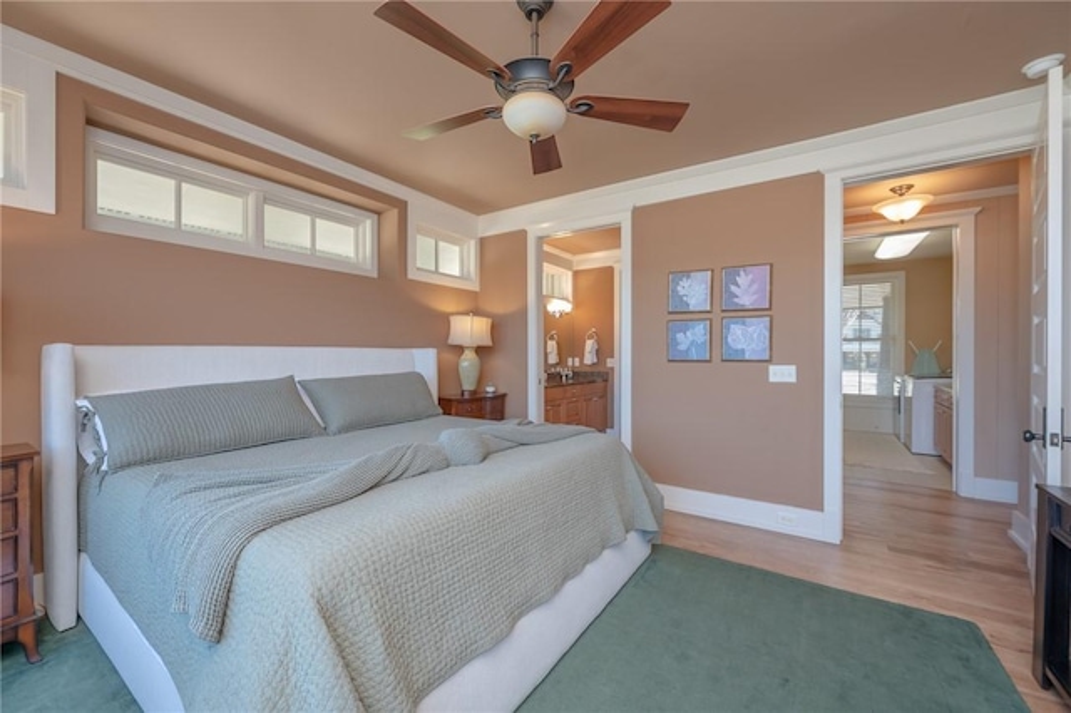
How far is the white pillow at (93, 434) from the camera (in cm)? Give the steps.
Edges: (85, 397), (98, 472)
Actual size ≈ 34.4 cm
Apparent size = √((98 − 85)² + (472 − 397)²) = 76 px
Focal length ≈ 450 px
Depth = focal length × actual size ÷ apparent size = 450 × 34.4 ÷ 76 = 203.7 cm
